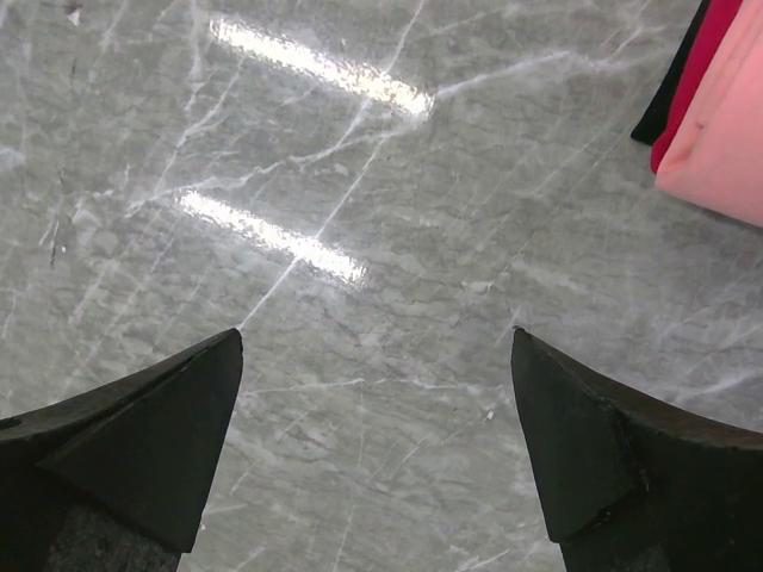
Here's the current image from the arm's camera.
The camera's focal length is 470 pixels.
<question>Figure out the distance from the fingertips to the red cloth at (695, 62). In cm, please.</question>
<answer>18.2 cm</answer>
